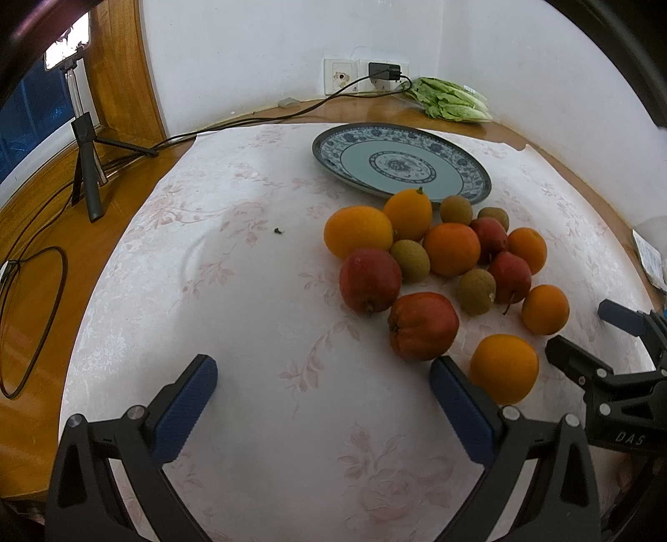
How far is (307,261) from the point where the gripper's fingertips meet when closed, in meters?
0.054

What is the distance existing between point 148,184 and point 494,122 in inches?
29.72

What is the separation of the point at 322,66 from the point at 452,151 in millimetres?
361

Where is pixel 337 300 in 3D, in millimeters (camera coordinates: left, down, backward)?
(-7, 8, -134)

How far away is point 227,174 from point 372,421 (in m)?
0.234

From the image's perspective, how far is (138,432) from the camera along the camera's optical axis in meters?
0.052

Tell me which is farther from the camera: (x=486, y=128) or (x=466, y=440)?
(x=486, y=128)

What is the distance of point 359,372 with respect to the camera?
4.37 inches

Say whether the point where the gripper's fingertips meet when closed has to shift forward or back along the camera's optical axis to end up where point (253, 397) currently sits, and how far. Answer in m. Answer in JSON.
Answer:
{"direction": "back", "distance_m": 0.027}

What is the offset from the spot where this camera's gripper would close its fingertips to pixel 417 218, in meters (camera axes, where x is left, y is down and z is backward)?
(-0.055, -0.073, -0.006)

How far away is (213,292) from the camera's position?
13.7cm

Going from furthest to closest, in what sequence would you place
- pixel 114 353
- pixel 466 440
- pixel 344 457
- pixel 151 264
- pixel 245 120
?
pixel 245 120 > pixel 151 264 > pixel 114 353 > pixel 344 457 > pixel 466 440

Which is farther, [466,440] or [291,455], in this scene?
[291,455]

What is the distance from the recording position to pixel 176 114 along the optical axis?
0.305 m

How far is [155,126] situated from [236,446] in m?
0.447

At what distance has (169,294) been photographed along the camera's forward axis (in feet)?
0.444

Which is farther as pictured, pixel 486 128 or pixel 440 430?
pixel 486 128

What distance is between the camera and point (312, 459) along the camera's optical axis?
0.088 metres

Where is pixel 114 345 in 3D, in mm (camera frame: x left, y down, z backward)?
(125, 36, -113)

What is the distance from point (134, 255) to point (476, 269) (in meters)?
0.231

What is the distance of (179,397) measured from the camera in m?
0.074

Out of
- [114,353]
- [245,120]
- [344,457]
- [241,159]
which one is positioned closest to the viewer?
[344,457]

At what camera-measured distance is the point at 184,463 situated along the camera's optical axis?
0.267ft

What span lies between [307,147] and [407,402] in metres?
0.261

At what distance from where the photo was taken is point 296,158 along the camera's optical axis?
0.768ft

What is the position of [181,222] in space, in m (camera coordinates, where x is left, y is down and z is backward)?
(0.112, -0.050, -0.176)

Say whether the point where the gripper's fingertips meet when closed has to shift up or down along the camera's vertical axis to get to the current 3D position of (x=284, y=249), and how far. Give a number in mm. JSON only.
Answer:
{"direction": "up", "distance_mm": 56}
